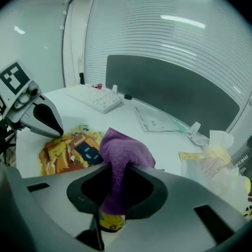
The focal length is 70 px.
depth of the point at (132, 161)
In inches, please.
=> 4.2 inches
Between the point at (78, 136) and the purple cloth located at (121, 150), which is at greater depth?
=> the point at (78, 136)
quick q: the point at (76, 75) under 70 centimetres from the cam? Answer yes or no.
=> no
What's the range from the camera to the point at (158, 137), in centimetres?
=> 24.6 centimetres
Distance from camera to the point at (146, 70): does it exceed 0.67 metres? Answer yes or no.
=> no
